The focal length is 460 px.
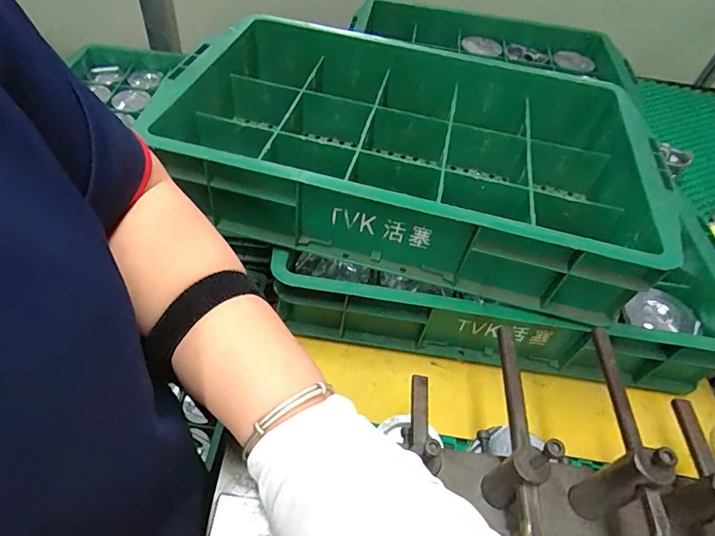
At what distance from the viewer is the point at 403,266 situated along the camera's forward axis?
468 millimetres

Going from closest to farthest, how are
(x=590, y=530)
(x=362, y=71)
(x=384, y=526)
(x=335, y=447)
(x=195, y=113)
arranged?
(x=384, y=526)
(x=335, y=447)
(x=590, y=530)
(x=195, y=113)
(x=362, y=71)

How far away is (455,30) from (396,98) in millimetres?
458

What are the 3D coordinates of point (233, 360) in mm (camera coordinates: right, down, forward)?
(-70, 52, 257)

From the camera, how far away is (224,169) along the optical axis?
41.2 centimetres

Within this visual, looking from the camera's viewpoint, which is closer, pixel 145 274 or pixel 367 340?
pixel 145 274

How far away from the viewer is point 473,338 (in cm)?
52.2

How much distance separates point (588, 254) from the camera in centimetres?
39.0

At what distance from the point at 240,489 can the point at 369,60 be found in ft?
1.797

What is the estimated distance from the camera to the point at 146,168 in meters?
0.297

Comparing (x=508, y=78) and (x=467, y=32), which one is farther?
(x=467, y=32)

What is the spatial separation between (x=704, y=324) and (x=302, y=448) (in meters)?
0.509

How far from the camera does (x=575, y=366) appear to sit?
0.531 metres

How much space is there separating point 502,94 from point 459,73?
0.215ft

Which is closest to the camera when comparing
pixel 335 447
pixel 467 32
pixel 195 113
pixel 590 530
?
pixel 335 447

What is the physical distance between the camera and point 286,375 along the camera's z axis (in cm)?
25.8

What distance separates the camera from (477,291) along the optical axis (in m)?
0.460

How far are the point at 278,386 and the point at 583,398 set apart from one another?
0.414m

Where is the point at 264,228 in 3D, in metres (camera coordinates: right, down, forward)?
(-0.098, -0.041, 0.476)

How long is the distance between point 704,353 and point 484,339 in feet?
0.680

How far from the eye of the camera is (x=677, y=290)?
562 millimetres

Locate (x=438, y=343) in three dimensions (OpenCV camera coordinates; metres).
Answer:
(0.093, 0.087, 0.532)

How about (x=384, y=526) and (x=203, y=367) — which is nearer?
(x=384, y=526)
